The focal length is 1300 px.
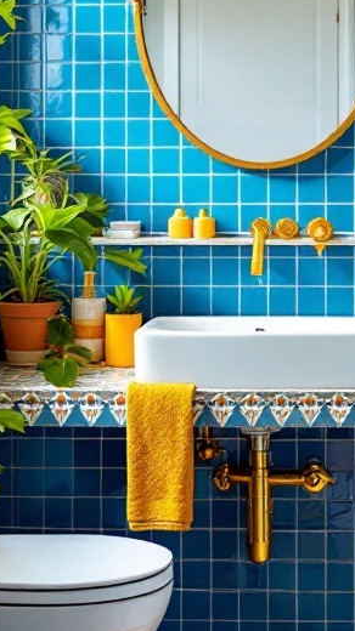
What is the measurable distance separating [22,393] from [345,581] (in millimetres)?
1051

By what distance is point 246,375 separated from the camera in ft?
9.81

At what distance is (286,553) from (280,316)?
632 millimetres

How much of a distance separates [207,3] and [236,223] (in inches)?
23.3

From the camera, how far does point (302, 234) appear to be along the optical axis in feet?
11.3

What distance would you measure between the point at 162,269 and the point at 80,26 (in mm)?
692

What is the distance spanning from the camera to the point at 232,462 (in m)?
3.45

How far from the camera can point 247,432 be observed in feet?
10.7

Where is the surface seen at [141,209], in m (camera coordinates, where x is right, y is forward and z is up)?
(-0.10, 3.49, 0.29)

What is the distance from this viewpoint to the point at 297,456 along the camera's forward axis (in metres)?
3.46

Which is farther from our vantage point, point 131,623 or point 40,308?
point 40,308

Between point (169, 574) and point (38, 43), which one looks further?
point (38, 43)

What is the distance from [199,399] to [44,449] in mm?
690

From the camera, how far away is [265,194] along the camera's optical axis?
3.45 meters

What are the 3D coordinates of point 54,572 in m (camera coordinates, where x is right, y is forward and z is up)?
(-0.25, 2.70, -0.52)

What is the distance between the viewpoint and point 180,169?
3.47m

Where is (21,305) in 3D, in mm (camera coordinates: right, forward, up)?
(-399, 3345, 27)

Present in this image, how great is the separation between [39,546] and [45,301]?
29.6 inches

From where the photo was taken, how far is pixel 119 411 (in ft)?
9.91

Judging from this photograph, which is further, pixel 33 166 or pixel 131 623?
pixel 33 166

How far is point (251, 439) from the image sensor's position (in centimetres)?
330
